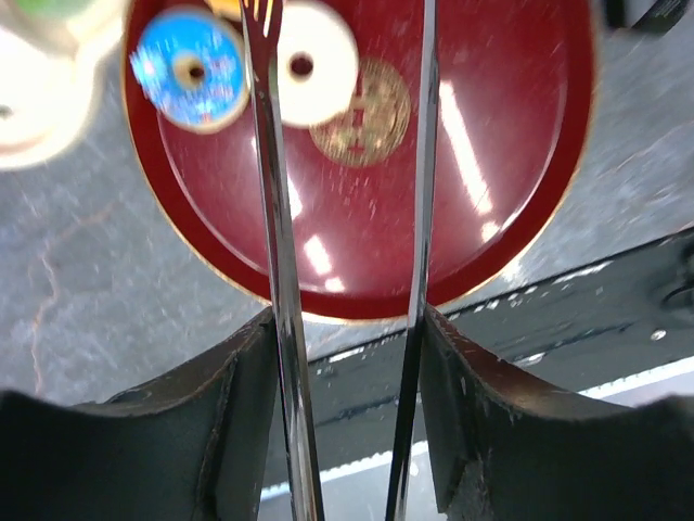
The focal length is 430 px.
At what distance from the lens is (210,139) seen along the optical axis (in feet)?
0.985

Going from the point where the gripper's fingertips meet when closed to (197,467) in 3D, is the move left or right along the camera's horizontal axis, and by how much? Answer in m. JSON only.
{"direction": "left", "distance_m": 0.022}

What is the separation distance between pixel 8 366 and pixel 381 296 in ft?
1.120

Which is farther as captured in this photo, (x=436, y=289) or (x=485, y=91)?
(x=436, y=289)

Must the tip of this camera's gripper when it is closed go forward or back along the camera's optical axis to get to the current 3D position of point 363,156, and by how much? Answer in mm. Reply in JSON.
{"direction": "forward", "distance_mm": 153}

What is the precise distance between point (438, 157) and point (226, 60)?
0.502 feet

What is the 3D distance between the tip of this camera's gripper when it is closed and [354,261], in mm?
183

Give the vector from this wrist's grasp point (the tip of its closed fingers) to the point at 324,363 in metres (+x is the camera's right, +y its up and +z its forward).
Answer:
(-0.023, -0.069, 0.221)

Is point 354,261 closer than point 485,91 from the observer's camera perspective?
No

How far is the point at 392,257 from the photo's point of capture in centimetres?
33.0

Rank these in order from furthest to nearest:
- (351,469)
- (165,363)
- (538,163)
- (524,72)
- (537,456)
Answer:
1. (351,469)
2. (165,363)
3. (538,163)
4. (524,72)
5. (537,456)

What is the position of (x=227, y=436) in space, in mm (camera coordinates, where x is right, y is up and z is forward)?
(-24, -33, 80)

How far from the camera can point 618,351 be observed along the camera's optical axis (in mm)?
357

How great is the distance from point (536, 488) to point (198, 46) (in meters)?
0.277

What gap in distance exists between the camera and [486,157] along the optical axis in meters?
0.301

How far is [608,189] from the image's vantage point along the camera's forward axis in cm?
31.2

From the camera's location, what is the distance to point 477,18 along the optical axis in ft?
0.885

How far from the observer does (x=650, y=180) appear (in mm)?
309

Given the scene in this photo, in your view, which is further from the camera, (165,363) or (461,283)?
(165,363)

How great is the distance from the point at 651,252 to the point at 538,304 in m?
0.093

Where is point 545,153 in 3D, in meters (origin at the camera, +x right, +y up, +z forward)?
(0.136, 0.076, 0.299)

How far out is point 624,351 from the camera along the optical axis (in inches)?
14.04

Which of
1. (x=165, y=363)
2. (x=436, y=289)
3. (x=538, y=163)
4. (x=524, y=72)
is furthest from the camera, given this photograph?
(x=165, y=363)

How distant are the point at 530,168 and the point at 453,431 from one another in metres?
0.257

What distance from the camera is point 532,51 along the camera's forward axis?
276 millimetres

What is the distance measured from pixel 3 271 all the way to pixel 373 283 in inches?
11.94

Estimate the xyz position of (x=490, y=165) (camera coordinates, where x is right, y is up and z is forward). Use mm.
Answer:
(98, 69, 303)
